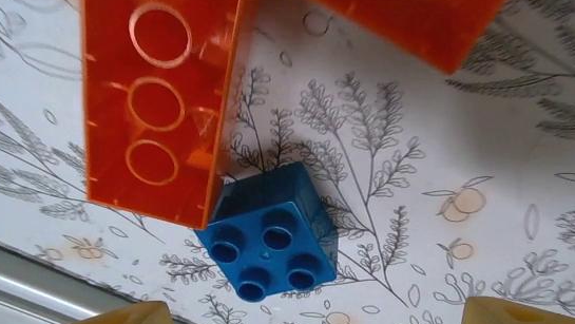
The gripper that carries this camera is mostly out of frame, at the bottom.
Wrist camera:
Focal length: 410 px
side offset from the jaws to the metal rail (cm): left 10
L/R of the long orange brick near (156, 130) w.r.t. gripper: left
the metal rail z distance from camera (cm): 16
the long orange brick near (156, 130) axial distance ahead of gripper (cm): 2
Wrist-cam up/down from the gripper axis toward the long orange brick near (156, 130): up
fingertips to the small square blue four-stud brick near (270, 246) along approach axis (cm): 2
